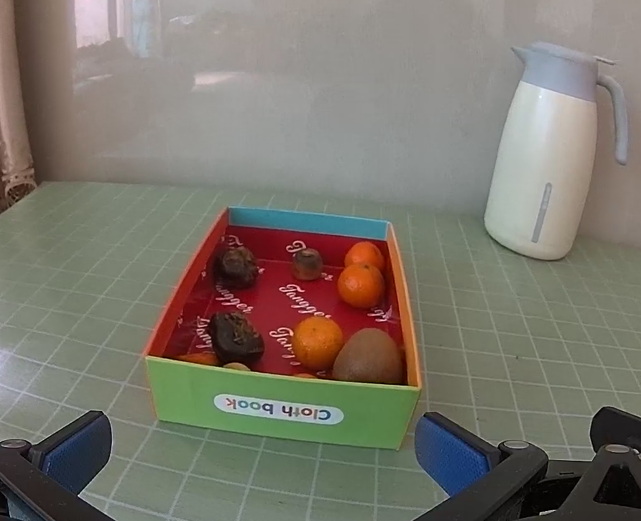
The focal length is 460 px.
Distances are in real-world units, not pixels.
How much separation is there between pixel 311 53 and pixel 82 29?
1.203 feet

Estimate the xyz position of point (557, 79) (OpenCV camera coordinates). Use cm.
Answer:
(28.3, -21.6, 46.9)

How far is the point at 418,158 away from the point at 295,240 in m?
0.27

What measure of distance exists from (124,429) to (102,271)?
0.728ft

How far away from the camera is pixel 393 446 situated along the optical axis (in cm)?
28.2

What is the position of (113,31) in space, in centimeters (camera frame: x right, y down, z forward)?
(-30.4, -36.3, 60.3)

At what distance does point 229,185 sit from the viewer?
2.294 feet

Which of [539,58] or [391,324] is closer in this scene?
[391,324]

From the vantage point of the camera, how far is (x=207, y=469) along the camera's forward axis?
255 mm

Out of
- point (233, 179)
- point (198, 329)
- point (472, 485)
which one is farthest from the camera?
point (233, 179)

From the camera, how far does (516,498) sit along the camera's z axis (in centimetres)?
7.5

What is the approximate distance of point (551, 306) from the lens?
0.46 m

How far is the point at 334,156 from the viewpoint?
66.5 centimetres

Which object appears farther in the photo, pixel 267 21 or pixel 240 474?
pixel 267 21

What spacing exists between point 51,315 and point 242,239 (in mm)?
207

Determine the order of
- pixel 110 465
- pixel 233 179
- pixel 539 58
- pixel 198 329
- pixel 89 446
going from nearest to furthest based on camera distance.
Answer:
pixel 89 446, pixel 110 465, pixel 198 329, pixel 539 58, pixel 233 179

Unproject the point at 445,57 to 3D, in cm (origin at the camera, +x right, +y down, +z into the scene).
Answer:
(17.7, -28.0, 58.2)

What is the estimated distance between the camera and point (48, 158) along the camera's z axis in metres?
0.71

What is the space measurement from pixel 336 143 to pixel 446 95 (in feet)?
0.57

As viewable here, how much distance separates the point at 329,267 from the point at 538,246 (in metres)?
0.28

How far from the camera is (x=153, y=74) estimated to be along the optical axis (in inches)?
24.91

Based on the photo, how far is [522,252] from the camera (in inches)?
21.91
